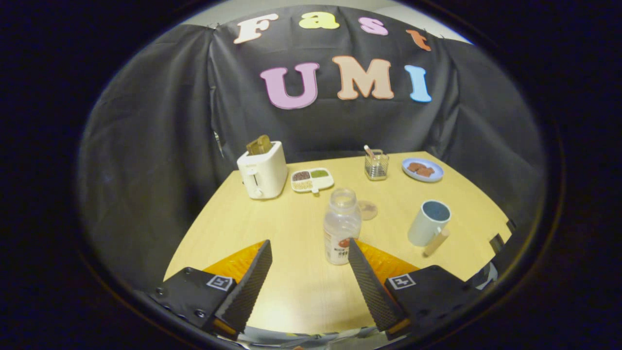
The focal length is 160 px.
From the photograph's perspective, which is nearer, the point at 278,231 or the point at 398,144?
the point at 278,231

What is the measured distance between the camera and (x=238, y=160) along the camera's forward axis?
17.31 inches

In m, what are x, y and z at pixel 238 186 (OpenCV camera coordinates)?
(-0.318, 0.025, 0.610)

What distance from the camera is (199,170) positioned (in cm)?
61.1

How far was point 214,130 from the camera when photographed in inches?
25.85

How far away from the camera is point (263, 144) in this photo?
0.48 metres

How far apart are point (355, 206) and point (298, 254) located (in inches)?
7.70

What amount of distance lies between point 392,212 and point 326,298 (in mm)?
318

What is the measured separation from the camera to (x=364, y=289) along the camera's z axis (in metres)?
0.08

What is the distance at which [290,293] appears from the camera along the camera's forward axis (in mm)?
221

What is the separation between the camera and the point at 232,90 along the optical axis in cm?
59.8

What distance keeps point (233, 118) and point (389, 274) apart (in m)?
0.86

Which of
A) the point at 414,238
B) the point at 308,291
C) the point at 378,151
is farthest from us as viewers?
the point at 378,151

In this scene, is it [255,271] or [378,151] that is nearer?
[255,271]

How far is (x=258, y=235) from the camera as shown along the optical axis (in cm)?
36.2

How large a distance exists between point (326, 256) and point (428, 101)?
3.461ft

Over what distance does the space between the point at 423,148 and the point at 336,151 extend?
1.875 feet

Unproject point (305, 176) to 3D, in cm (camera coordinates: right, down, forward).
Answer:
(-3.6, -2.0, 57.5)

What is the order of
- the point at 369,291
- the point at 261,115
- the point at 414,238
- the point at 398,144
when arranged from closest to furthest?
the point at 369,291 → the point at 414,238 → the point at 261,115 → the point at 398,144

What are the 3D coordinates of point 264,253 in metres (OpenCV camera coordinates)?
(-0.043, 0.070, 0.117)

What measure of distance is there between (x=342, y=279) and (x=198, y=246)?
37.1 cm

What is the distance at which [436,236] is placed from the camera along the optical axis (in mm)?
228

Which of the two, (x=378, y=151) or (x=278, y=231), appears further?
(x=378, y=151)
